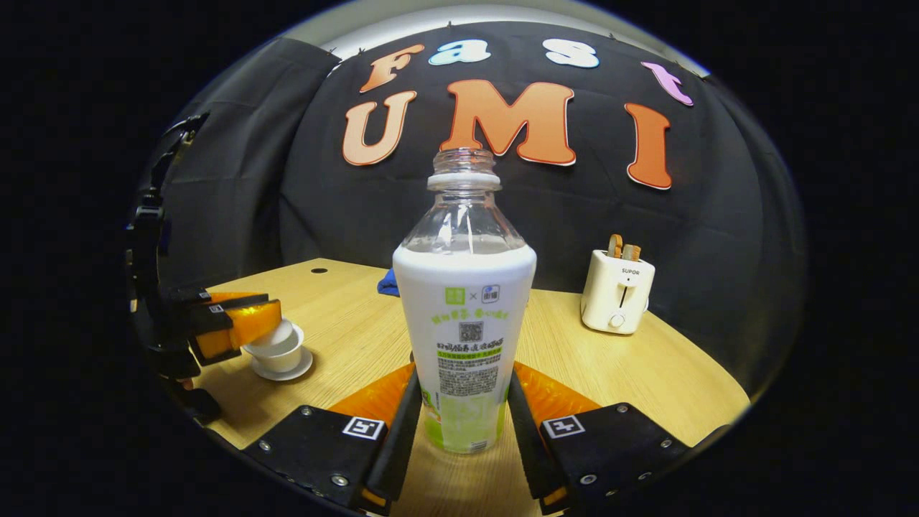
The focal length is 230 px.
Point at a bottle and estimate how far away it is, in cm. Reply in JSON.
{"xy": [464, 259], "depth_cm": 7.5}
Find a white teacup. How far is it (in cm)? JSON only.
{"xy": [276, 349], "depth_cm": 16.6}
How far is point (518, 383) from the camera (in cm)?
10.9
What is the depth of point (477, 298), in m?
0.076
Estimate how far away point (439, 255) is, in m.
0.077
